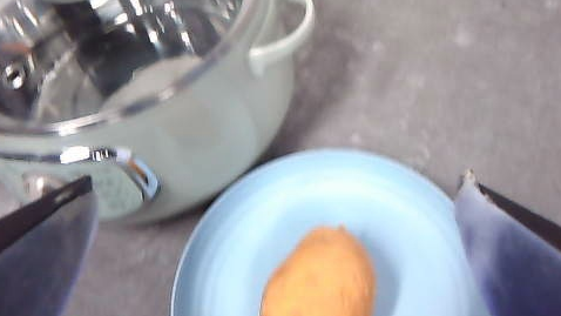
If this picture were projected onto a screen, which side would the lid at 68,54 be on for the audience in front: right or left?

Left

Should the operator aim the camera further left or right to frame the lid at 68,54 in the middle?

Left

